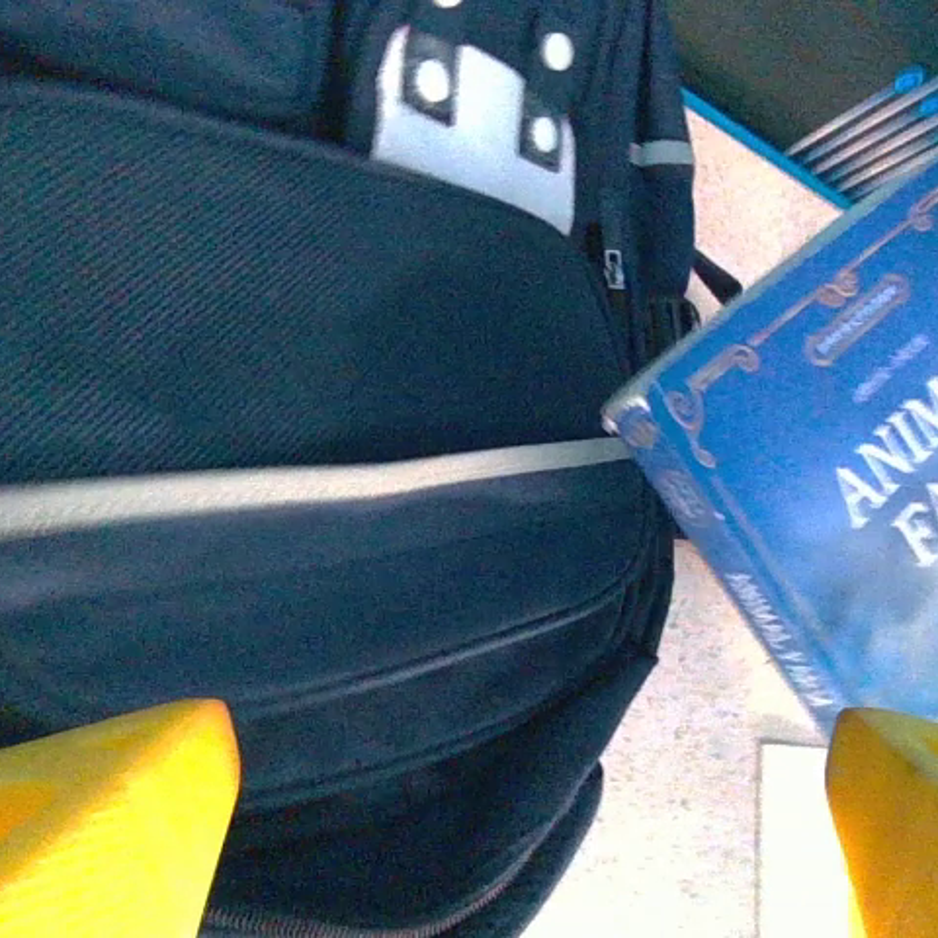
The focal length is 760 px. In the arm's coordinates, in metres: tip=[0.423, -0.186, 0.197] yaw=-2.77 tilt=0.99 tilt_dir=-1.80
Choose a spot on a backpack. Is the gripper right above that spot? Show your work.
Backpack: at (282, 288)
Spot straight below the gripper: (205, 720)
Gap right in the image ≈ 0.004 m
Gap up in the image ≈ 0.115 m
Image right, in the arm's axes = (cos(yaw), sin(yaw)) = (cos(-2.77), sin(-2.77)) = (-0.932, -0.363)
Image up, in the arm's axes = (-sin(yaw), cos(yaw)) = (0.363, -0.932)
Move = gap right × image right + gap up × image up = 0.004 × (-0.932, -0.363) + 0.115 × (0.363, -0.932) = (0.038, -0.109) m
New position = tip + move = (0.423, -0.186) + (0.038, -0.109) = (0.461, -0.295) m
Length of the move = √(0.038² + (-0.109)²) = 0.115 m
Lined up (within 0.02 m)? 0.115 ≥ 0.02, so no
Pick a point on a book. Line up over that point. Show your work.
Book: at (895, 444)
Spot straight below the gripper: (205, 720)
Gap right in the image ≈ 0.116 m
Gap up in the image ≈ 0.064 m
Image right, in the arm's axes = (cos(yaw), sin(yaw)) = (cos(-2.77), sin(-2.77)) = (-0.932, -0.363)
Image up, in the arm's axes = (-sin(yaw), cos(yaw)) = (0.363, -0.932)
Move = gap right × image right + gap up × image up = 0.116 × (-0.932, -0.363) + 0.064 × (0.363, -0.932) = (-0.085, -0.102) m
New position = tip + move = (0.423, -0.186) + (-0.085, -0.102) = (0.338, -0.288) m
Length of the move = √((-0.085)² + (-0.102)²) = 0.133 m
Lined up already (within 0.02 m)? 0.133 ≥ 0.02, so no
